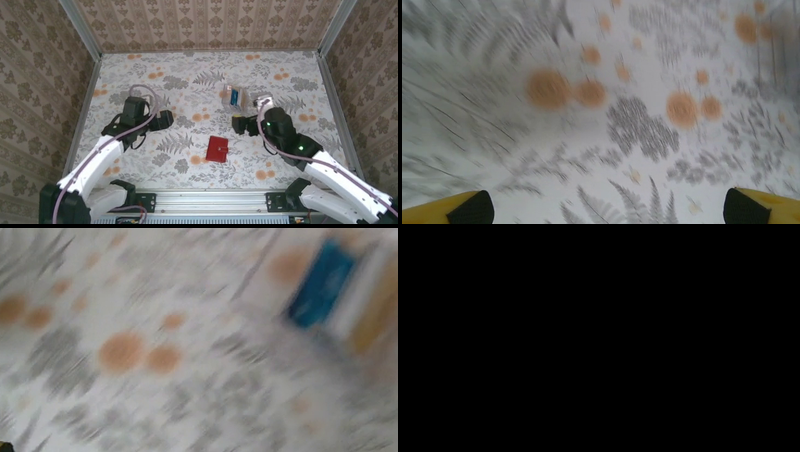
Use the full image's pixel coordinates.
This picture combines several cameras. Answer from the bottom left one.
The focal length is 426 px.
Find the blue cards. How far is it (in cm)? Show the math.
Position in the image: (316, 284)
Edge pixels: (305, 277), (340, 297)
Span in pixels = sqrt((340 - 305)^2 + (297 - 277)^2) = 40 px
Physical span ≈ 2.9 cm
Depth = focal length * physical span / span in pixels = 426 * 2.9 / 40 = 30.9 cm
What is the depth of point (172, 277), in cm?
41.4
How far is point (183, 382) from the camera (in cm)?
34.4
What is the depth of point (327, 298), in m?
0.302
